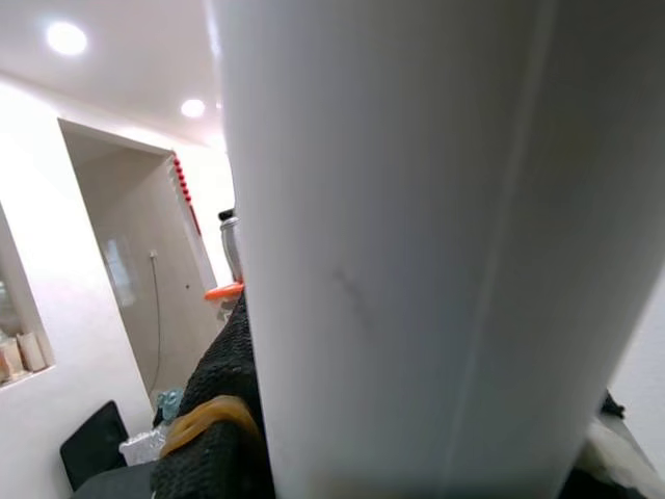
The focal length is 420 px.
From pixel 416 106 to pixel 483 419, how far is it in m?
0.043

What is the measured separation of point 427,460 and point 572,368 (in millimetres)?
24

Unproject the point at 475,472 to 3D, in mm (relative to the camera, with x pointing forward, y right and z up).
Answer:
(63, 21, -34)

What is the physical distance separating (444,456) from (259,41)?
0.200ft

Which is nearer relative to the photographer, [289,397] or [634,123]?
[634,123]

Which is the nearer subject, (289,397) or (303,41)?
(303,41)

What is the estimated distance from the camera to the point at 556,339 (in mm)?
53

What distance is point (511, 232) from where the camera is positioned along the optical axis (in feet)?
0.153

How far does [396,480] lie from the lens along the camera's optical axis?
0.064 meters

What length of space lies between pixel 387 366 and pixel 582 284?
26 millimetres

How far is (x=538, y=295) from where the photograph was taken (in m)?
0.050

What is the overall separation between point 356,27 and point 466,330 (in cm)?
3.7

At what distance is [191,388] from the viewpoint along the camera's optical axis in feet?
0.232

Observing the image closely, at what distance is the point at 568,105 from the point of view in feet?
0.140

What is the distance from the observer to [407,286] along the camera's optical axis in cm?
5.1

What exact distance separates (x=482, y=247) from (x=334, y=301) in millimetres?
19

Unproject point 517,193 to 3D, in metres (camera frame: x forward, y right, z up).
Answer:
(0.045, 0.020, 0.006)

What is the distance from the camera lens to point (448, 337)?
0.053 metres

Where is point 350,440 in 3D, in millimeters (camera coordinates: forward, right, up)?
(62, 3, -29)

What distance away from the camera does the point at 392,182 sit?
4.7 centimetres
